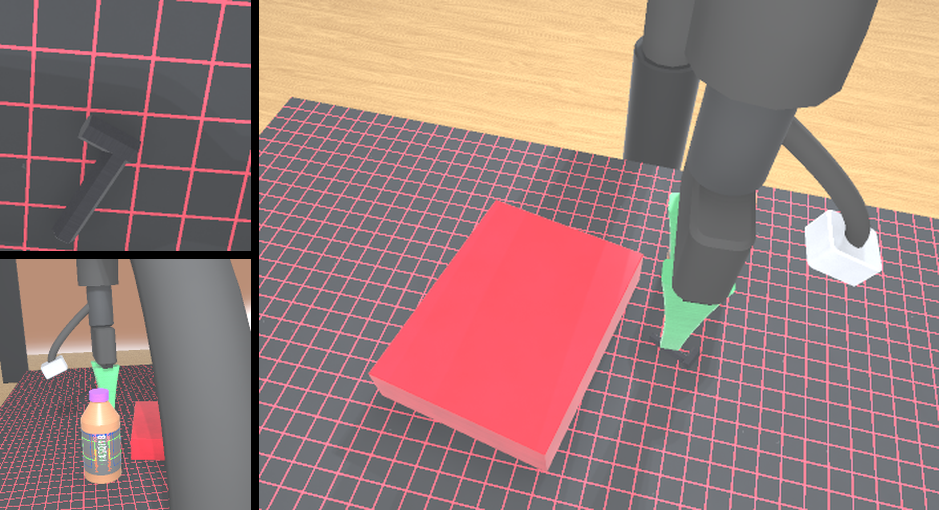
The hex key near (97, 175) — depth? 16.0 centimeters
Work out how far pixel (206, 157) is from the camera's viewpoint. 16.9 centimeters
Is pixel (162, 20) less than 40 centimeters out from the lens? Yes
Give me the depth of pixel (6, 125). 15.9 centimeters
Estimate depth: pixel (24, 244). 17.6 centimeters
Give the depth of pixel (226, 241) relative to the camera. 18.2 centimeters
